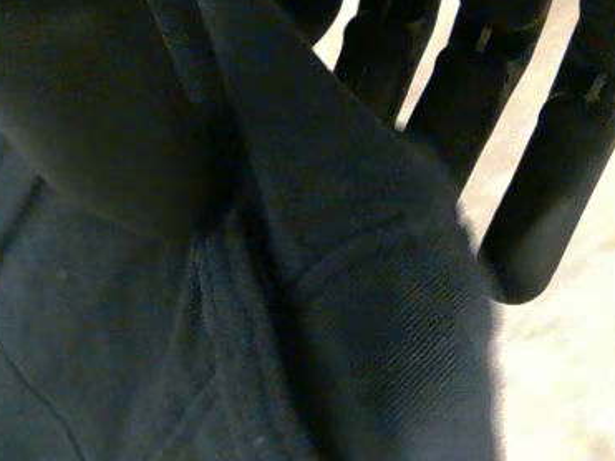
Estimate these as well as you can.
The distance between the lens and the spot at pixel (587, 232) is 0.55 metres.
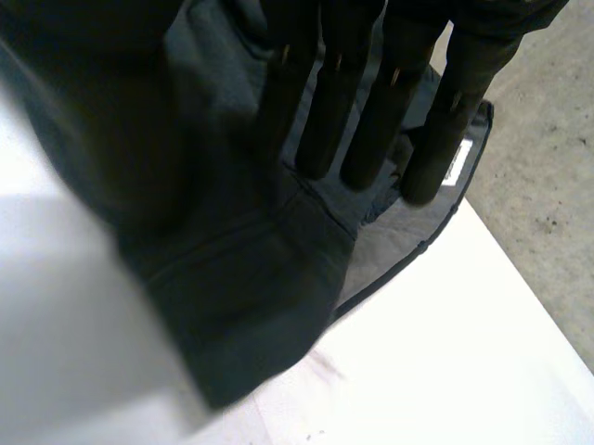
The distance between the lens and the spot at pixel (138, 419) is 0.15 metres.
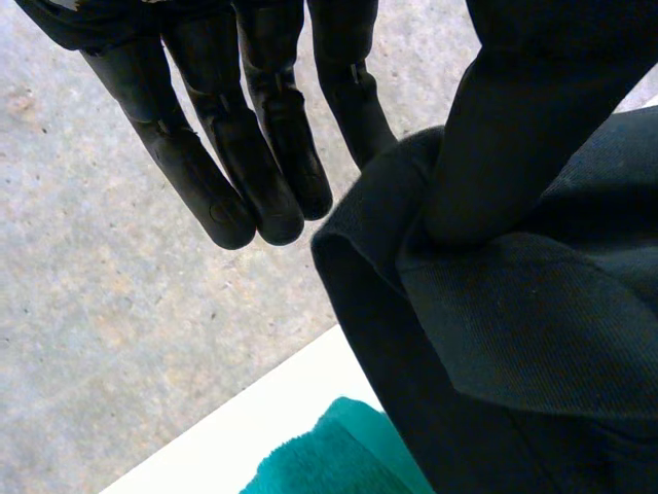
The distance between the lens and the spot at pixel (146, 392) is 0.50 metres.
